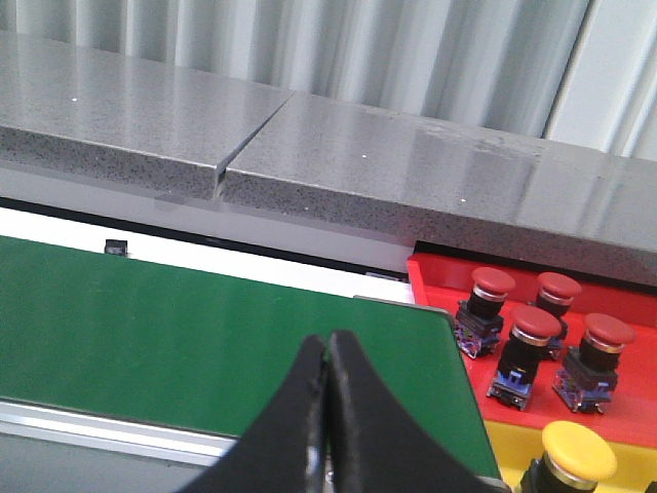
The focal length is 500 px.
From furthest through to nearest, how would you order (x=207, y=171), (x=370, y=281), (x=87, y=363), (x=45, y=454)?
1. (x=370, y=281)
2. (x=207, y=171)
3. (x=87, y=363)
4. (x=45, y=454)

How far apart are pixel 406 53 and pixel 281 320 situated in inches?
35.44

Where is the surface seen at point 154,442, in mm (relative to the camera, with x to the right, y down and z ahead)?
(-82, 100, 246)

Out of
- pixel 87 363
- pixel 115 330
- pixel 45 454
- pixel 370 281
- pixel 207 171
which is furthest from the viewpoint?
pixel 370 281

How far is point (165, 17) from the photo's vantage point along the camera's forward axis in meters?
1.122

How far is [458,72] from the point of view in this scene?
3.600 feet

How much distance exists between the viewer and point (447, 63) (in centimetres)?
109.5

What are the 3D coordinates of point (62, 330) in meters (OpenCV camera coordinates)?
(-0.152, 0.055, 0.296)

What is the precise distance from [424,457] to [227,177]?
0.486m

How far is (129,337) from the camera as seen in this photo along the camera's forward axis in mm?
301

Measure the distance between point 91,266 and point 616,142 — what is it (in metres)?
1.057

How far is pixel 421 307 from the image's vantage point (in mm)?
390

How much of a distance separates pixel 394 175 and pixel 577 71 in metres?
0.631

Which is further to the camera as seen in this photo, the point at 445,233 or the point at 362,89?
the point at 362,89

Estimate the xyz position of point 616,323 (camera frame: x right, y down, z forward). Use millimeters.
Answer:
(230, 70, 403)

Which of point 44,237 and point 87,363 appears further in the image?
point 44,237

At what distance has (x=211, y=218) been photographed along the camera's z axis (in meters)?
0.568

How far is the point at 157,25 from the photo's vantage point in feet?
3.689

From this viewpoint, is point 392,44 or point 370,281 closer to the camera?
point 370,281

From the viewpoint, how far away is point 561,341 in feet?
1.537

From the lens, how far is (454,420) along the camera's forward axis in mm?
287

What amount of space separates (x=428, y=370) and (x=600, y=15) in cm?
94.1

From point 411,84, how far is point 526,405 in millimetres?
837
